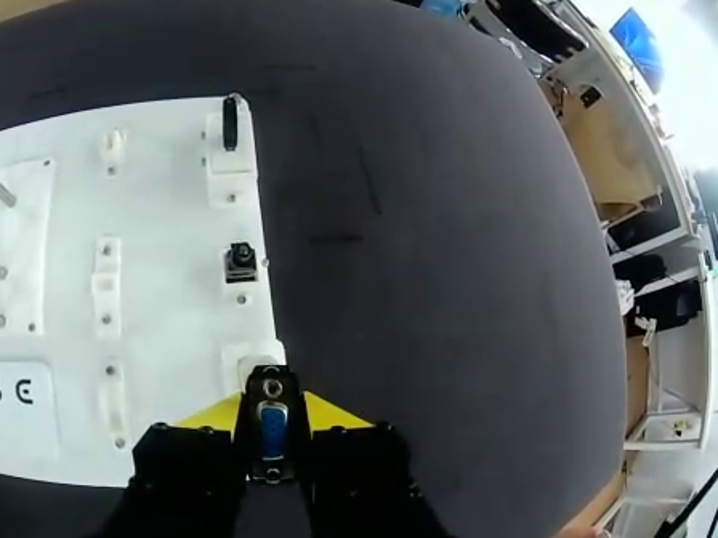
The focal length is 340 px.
Point [254, 469] or point [561, 340]: which one is farther away from the camera?
Answer:
point [561, 340]
Point [186, 433] or point [353, 160]: which one is farther away from the camera?
Answer:
point [353, 160]
Point [439, 68] or point [61, 517]: which one is farther away from the camera?
Answer:
point [439, 68]
